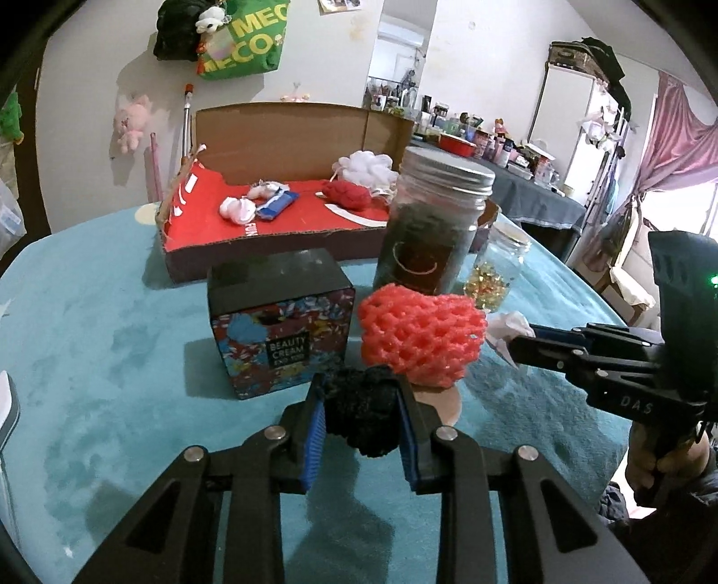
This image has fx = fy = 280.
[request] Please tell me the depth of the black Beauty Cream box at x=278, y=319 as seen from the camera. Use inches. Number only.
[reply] 4.7
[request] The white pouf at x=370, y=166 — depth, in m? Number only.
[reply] 0.382
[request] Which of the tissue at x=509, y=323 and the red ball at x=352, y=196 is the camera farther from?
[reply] red ball
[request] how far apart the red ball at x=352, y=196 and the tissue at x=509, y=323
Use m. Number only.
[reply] 0.264
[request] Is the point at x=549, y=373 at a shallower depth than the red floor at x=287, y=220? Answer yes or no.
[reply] Yes
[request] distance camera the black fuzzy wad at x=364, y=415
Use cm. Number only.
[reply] 9.8
